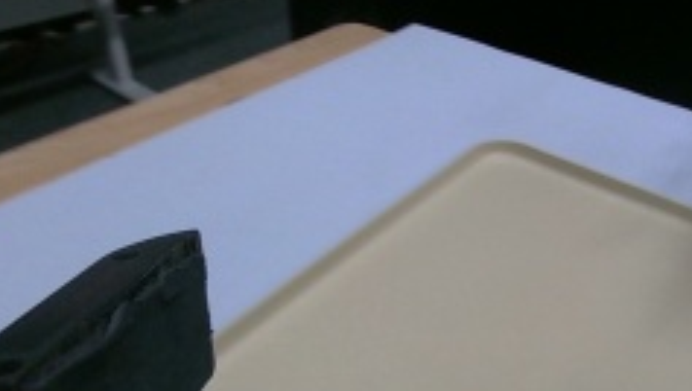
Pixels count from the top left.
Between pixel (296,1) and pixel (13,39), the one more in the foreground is pixel (296,1).
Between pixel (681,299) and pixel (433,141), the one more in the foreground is pixel (681,299).
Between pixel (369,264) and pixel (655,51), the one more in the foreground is pixel (369,264).
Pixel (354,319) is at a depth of 362 millimetres.
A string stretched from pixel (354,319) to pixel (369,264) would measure 49 millimetres.
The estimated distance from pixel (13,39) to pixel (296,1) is 877 millimetres.
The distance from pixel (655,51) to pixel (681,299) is 666 millimetres.
